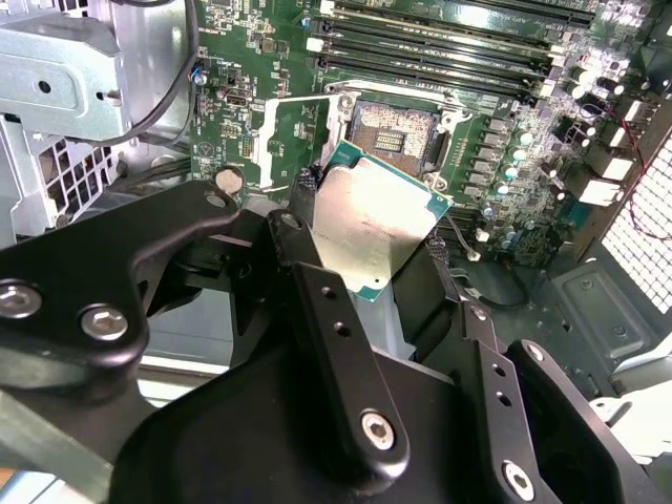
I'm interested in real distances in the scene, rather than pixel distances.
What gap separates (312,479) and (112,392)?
0.106 ft

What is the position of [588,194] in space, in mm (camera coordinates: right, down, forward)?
(177, -39, 288)

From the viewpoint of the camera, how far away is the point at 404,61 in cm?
26.6

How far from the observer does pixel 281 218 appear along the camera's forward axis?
0.383ft

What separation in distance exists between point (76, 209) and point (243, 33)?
0.532 ft

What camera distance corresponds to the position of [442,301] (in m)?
0.127

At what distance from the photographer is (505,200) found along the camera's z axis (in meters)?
0.324

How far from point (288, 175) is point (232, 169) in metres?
0.042

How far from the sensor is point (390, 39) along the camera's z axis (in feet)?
0.846

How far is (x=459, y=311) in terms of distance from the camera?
12.0 centimetres

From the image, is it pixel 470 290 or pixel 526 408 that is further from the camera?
pixel 470 290

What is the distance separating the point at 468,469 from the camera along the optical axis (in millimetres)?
71

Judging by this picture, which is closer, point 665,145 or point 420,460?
point 420,460

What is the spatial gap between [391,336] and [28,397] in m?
0.235

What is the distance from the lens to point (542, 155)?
30.3 cm

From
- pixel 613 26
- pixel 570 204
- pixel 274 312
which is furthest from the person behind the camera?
pixel 570 204

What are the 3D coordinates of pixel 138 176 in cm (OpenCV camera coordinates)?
(-15.6, -5.8, 32.8)

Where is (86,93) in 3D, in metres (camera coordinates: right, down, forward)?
(-0.124, -0.078, 0.205)

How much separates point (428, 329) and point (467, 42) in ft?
0.684

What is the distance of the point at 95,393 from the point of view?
6.0cm

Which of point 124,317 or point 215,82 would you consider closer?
point 124,317

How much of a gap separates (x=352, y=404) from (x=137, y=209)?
6.1cm

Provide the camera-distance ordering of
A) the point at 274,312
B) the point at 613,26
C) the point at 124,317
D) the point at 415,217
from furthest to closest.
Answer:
the point at 613,26 > the point at 415,217 > the point at 274,312 > the point at 124,317
